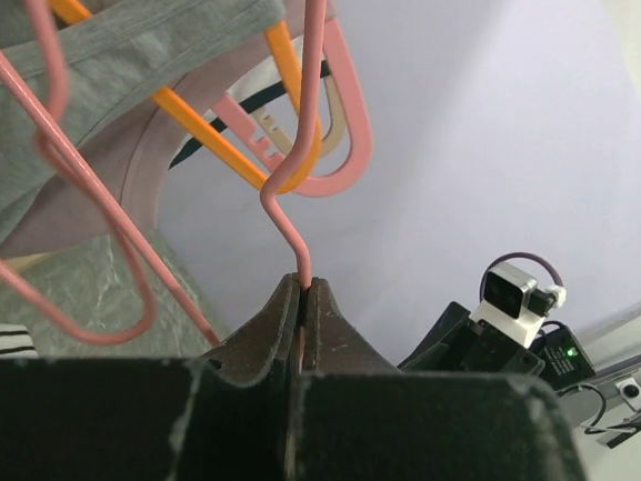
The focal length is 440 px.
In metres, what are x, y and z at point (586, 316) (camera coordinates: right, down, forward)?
(0.533, 0.152, 0.861)

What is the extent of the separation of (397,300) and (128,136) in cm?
67.9

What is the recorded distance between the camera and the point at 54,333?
53.3 centimetres

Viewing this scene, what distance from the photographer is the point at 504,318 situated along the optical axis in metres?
0.421

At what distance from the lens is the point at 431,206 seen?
2.680 ft

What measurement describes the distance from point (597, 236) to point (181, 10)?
0.859m

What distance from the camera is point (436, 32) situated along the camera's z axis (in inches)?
28.92

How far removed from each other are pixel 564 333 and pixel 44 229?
477mm

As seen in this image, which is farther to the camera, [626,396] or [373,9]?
[626,396]

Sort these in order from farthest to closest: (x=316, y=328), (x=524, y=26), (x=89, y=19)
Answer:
(x=524, y=26), (x=89, y=19), (x=316, y=328)

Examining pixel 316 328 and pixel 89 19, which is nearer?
pixel 316 328

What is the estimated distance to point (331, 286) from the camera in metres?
0.871

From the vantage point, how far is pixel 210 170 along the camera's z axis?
829mm

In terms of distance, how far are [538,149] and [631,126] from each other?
16.7 centimetres

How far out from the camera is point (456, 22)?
729 mm

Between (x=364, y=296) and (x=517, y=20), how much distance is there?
1.851 ft

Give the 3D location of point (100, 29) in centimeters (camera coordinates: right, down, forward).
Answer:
(-10.4, -10.0, 20.4)

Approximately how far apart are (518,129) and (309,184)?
1.958 feet

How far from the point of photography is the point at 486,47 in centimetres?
73.7

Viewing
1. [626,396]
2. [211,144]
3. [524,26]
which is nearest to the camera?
[211,144]

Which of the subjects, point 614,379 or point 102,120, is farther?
point 614,379

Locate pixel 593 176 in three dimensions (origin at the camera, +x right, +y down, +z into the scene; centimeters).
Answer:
(50.4, -11.9, 78.7)

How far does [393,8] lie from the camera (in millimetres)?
728
